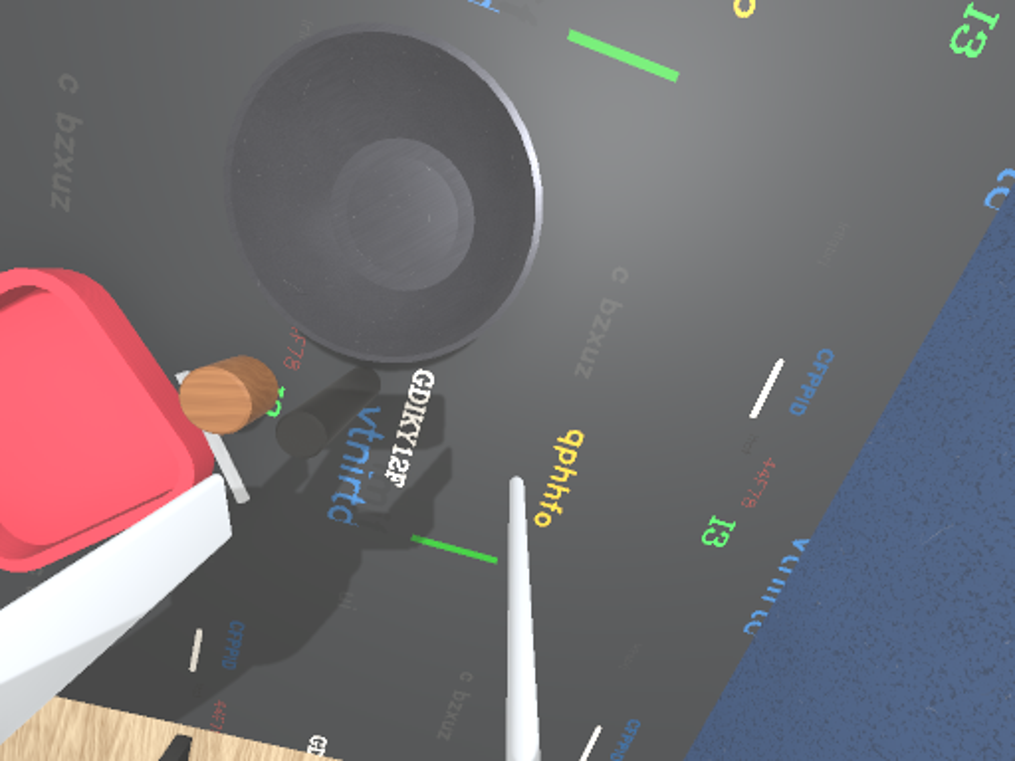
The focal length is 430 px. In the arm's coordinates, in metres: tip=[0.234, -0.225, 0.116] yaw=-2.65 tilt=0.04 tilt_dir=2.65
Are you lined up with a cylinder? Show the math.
Cylinder: pixel (326, 413)
Going straight down, the gripper lands at: (438, 382)
Error right in the image ≈ -0.035 m
Error up in the image ≈ 0.006 m (measured in the arm's xy plane; from this camera angle, the point appears below the landing spot)
Image right, in the arm's axes = (cos(yaw), sin(yaw)) = (cos(-2.65), sin(-2.65)) = (-0.882, -0.472)
Image up, in the arm's axes = (-sin(yaw), cos(yaw)) = (0.472, -0.882)
Move = error right · image right + error up · image up = -0.035 · (-0.882, -0.472) + 0.006 · (0.472, -0.882) = (0.034, 0.011) m
New position = tip + move = (0.234, -0.225) + (0.034, 0.011) = (0.268, -0.214) m
Length of the move = √(0.034² + 0.011²) = 0.036 m
Lined up (within 0.02 m)? 0.036 ≥ 0.02, so no
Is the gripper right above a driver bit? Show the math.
Driver bit: pixel (225, 458)
Going straight down, the gripper lands at: (438, 382)
Error right in the image ≈ -0.123 m
Error up in the image ≈ -0.043 m
Image right, in the arm's axes = (cos(yaw), sin(yaw)) = (cos(-2.65), sin(-2.65)) = (-0.882, -0.472)
Image up, in the arm's axes = (-sin(yaw), cos(yaw)) = (0.472, -0.882)
Move = error right · image right + error up · image up = -0.123 · (-0.882, -0.472) + (-0.043) · (0.472, -0.882) = (0.088, 0.096) m
New position = tip + move = (0.234, -0.225) + (0.088, 0.096) = (0.322, -0.129) m
Length of the move = √(0.088² + 0.096²) = 0.130 m
Lined up (within 0.02 m)? 0.130 ≥ 0.02, so no
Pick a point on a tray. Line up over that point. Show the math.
Tray: pixel (82, 421)
Going straight down, the gripper lands at: (438, 382)
Error right in the image ≈ -0.200 m
Error up in the image ≈ -0.022 m
Image right, in the arm's axes = (cos(yaw), sin(yaw)) = (cos(-2.65), sin(-2.65)) = (-0.882, -0.472)
Image up, in the arm's axes = (-sin(yaw), cos(yaw)) = (0.472, -0.882)
Move = error right · image right + error up · image up = -0.200 · (-0.882, -0.472) + (-0.022) · (0.472, -0.882) = (0.166, 0.114) m
New position = tip + move = (0.234, -0.225) + (0.166, 0.114) = (0.400, -0.111) m
Length of the move = √(0.166² + 0.114²) = 0.201 m
Lined up before the move (within 0.02 m)? 0.201 ≥ 0.02, so no
